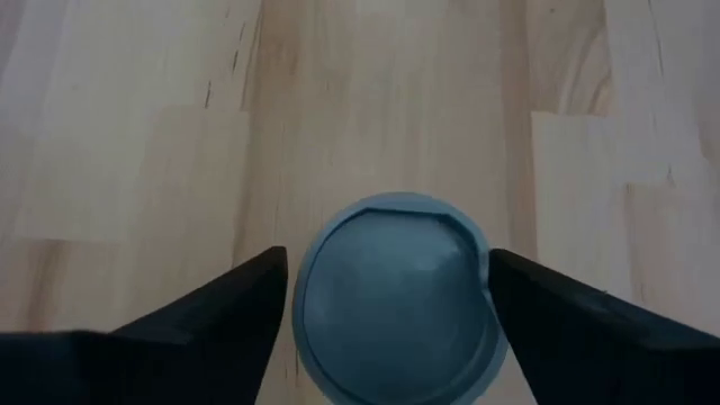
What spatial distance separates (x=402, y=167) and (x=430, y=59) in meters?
0.058

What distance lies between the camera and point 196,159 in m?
0.160

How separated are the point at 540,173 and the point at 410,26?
0.097 m

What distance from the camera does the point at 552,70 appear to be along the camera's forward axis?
185 mm

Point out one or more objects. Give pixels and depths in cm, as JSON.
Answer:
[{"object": "teal orange-print can", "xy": [394, 298], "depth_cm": 10.8}]

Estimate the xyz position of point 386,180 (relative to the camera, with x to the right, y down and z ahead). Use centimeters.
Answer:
(1.1, -1.2, 16.7)

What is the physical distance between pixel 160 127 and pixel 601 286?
0.701 ft

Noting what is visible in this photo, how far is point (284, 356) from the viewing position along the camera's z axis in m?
0.150

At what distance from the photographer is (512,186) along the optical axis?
0.172 m

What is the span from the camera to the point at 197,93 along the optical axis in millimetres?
165

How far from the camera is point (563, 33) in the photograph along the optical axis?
0.621ft

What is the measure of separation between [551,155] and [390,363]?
131 mm

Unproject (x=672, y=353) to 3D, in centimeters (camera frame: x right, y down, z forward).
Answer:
(4.5, 2.2, 5.3)

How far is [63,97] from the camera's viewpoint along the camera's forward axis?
6.28 inches

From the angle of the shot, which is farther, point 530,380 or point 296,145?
point 296,145

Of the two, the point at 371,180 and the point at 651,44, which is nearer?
the point at 371,180

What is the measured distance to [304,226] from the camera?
0.524ft

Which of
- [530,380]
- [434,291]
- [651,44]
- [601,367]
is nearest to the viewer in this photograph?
[601,367]
